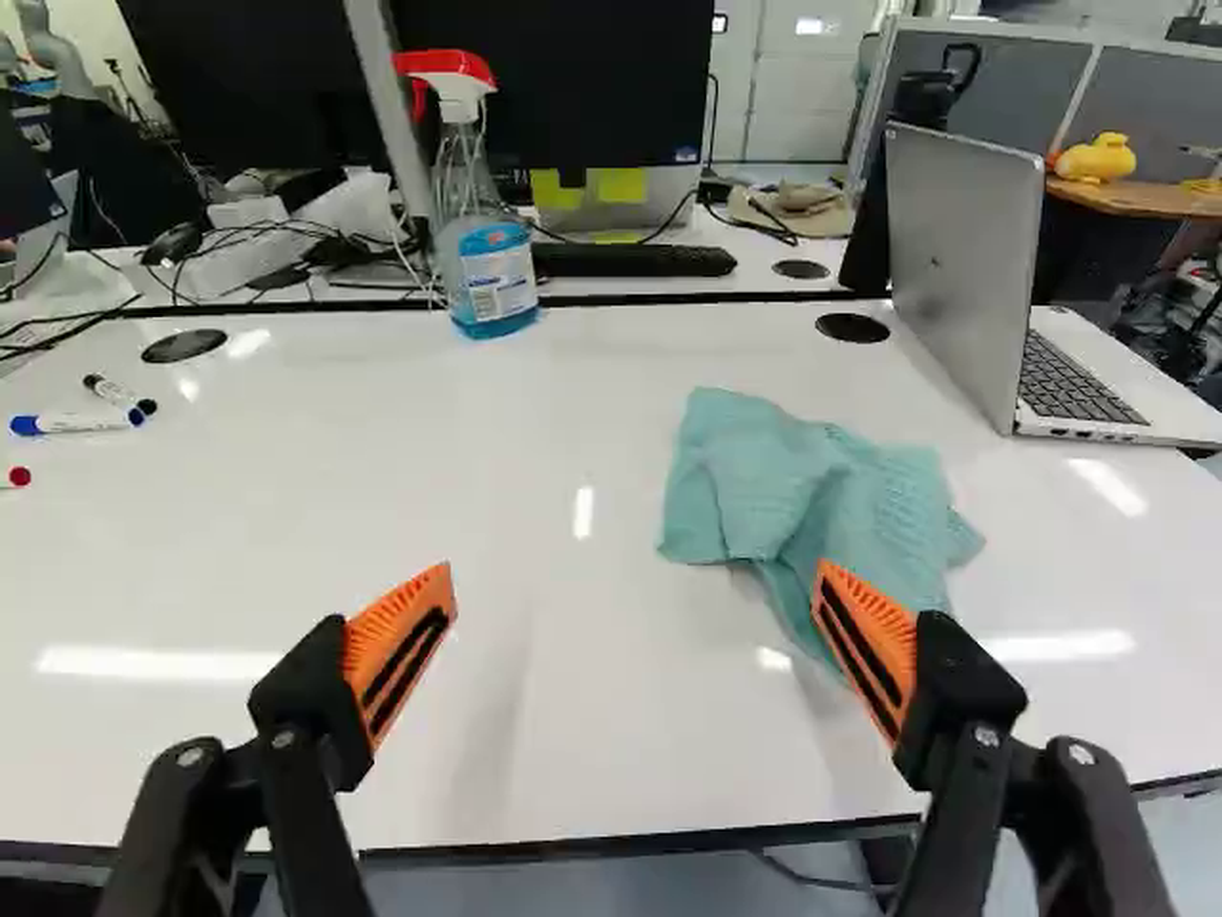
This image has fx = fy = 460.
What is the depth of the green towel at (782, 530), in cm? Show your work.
Real span ≈ 17.1 cm
Endpoints: (663, 495), (945, 579)
Span in pixels = √((945 − 663)² + (579 − 495)²) = 294 px
Distance = focal length × real span ÷ span in pixels = 460 × 17.1 ÷ 294 = 26.8 cm
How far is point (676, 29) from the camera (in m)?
0.574
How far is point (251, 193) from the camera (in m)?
0.751
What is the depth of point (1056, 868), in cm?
9.2
